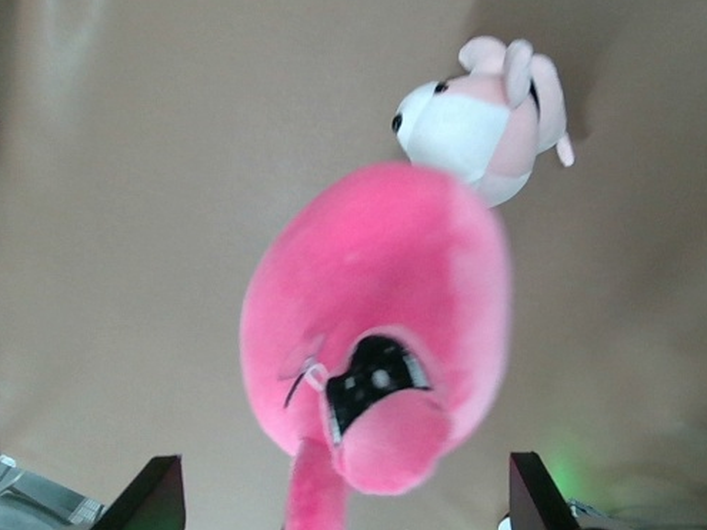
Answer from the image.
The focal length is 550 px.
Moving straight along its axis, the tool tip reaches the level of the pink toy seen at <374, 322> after 6.7 in.
